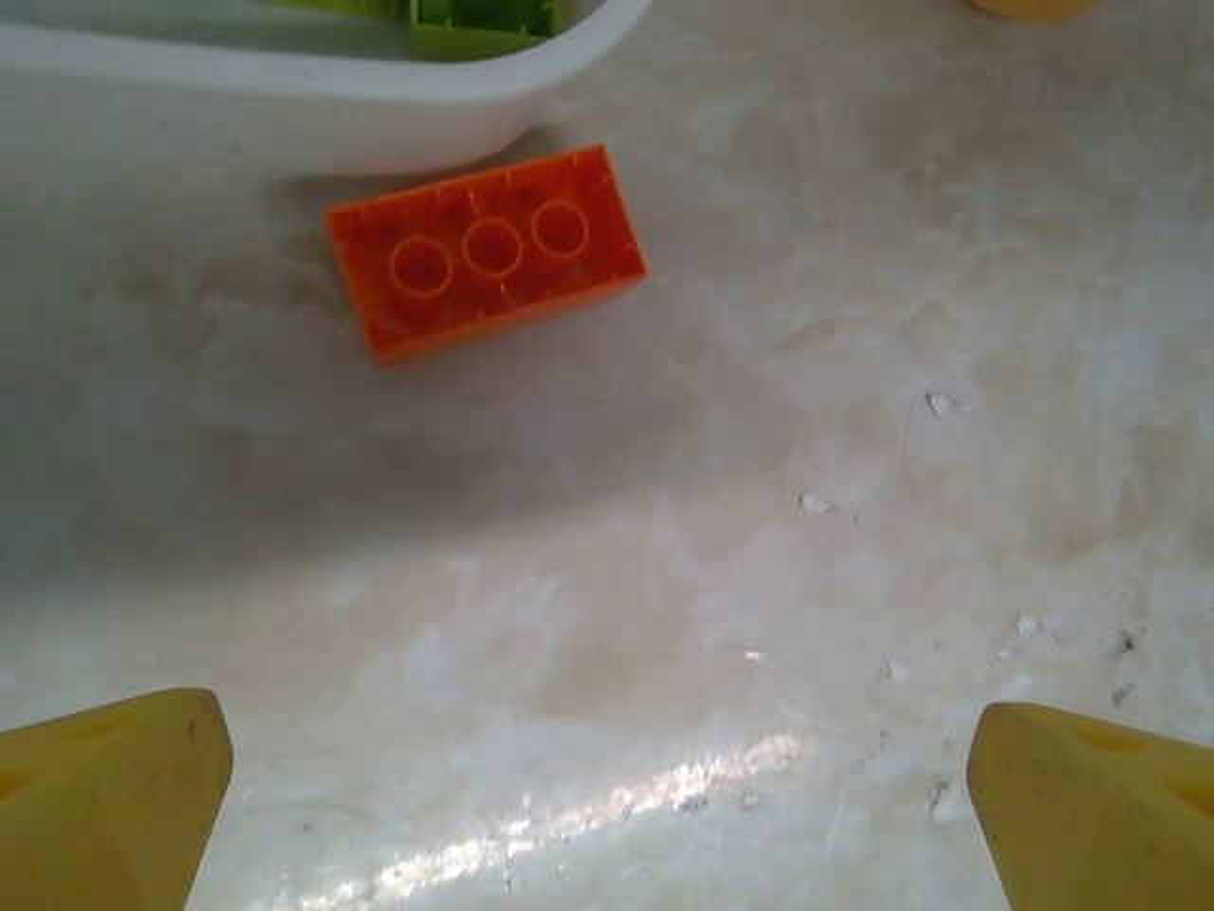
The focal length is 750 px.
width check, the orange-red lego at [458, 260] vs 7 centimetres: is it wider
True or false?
False
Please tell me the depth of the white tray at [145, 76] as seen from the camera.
It's roughly 10.2 centimetres from the lens.
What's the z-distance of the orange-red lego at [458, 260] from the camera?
I'd estimate 16.2 centimetres.
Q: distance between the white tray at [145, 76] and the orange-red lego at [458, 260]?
They're about 6.9 centimetres apart.
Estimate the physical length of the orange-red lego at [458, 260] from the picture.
It's 6.3 centimetres long.
